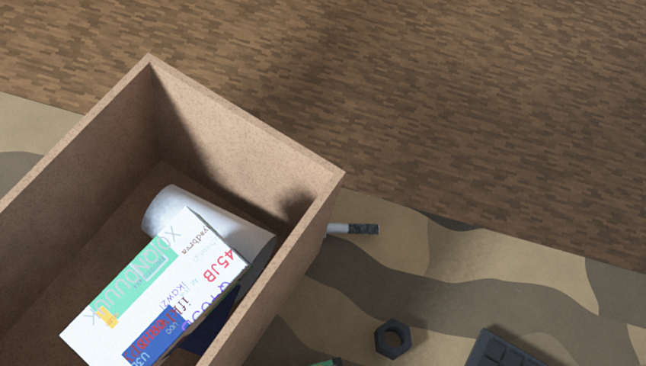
range to the bolt near 352,229: 744mm
the nut near 396,329 camera range: 702mm
farther from viewpoint pixel 249,212 vs the box near 158,296: Pixel 249,212
pixel 248,140 range from camera: 627mm
camera depth of pixel 395,33: 2056mm
estimated depth of pixel 430,287: 739mm
